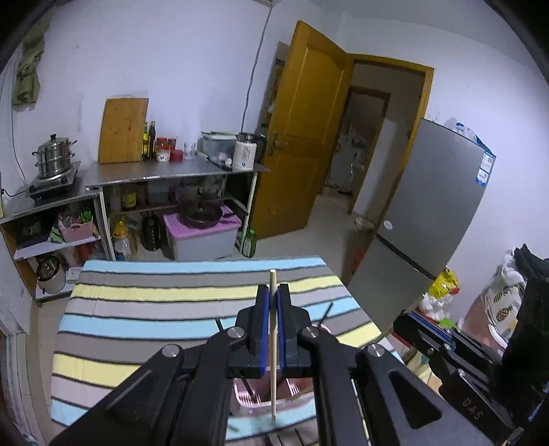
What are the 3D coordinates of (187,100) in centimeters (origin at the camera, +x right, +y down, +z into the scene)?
(-59.1, -95.1, 117.8)

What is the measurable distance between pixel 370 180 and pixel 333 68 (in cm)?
176.6

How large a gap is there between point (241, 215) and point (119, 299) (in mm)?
1252

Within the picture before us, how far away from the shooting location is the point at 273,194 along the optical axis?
1726 millimetres

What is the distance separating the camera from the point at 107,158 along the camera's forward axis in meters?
0.990

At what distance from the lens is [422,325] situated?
0.370 ft

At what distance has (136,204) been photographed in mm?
1234

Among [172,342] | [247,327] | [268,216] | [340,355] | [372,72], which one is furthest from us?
[372,72]

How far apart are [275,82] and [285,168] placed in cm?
79.0

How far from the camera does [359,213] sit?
9.718 feet

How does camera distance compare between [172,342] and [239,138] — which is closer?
[172,342]

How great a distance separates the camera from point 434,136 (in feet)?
2.489

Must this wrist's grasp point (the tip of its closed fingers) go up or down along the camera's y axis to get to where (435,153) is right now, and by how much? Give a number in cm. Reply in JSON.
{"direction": "up", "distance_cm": 46.0}

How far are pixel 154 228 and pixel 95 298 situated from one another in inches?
47.01

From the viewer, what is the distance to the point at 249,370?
0.219 ft

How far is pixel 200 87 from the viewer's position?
46.01 inches

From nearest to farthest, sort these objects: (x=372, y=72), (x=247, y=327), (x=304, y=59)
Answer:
(x=247, y=327)
(x=304, y=59)
(x=372, y=72)

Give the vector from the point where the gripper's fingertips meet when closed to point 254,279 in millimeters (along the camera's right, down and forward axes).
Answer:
(-44, 80, 416)

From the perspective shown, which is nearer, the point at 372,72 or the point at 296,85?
the point at 296,85

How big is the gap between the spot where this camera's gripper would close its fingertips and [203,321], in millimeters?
327

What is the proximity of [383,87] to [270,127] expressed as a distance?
2153mm

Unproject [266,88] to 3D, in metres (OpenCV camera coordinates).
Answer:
(-0.041, -1.250, 1.479)

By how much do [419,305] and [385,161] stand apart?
82.00 inches

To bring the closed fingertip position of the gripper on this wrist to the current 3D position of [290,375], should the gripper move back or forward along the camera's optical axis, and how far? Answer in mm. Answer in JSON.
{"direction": "back", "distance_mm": 64}

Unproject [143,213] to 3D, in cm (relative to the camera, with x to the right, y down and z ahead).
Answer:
(-94.6, -16.5, 134.8)

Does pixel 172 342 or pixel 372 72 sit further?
pixel 372 72

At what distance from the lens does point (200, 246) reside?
1.370m
